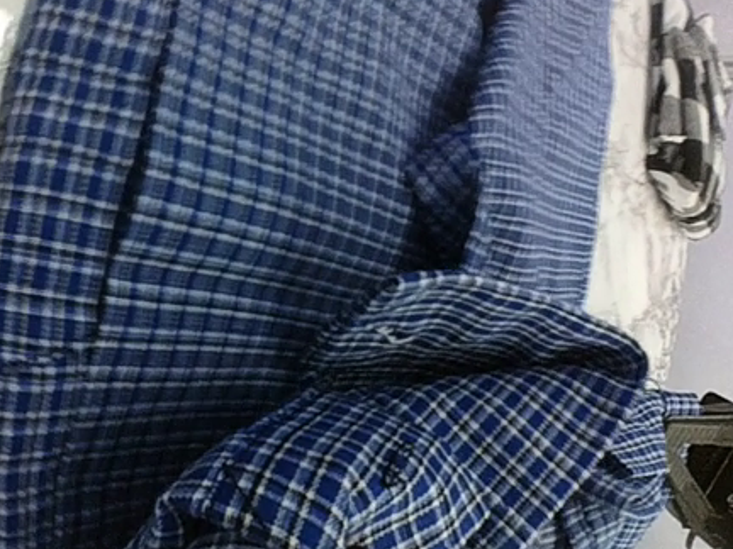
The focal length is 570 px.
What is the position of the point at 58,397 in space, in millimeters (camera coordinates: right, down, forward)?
(-63, 25, 103)

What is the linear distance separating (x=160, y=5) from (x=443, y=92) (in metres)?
0.097

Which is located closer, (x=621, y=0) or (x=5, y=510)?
(x=5, y=510)

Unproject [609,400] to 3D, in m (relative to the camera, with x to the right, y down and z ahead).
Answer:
(0.060, 0.031, 0.129)

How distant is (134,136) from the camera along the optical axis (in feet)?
0.357

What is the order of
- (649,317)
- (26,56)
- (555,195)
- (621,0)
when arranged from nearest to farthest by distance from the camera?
(26,56)
(555,195)
(621,0)
(649,317)

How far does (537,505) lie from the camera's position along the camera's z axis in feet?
0.404

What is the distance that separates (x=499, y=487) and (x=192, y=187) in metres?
0.097

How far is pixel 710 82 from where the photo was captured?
1.435ft

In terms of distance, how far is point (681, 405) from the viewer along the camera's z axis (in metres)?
0.231

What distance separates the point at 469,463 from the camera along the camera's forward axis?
4.95 inches

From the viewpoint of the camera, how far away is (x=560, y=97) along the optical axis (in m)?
0.231

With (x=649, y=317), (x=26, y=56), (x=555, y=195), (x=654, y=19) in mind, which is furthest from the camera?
(x=649, y=317)

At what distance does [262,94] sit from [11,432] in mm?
95

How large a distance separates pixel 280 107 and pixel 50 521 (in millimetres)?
111

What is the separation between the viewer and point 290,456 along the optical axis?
0.314 ft

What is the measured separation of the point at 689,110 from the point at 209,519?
473mm

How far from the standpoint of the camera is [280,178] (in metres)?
0.136

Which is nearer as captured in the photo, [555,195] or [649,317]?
[555,195]

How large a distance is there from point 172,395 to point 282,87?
0.078m

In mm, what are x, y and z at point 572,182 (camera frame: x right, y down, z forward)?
(96, -43, 253)

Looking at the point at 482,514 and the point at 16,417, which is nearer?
the point at 16,417

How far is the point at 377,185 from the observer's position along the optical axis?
0.529 ft
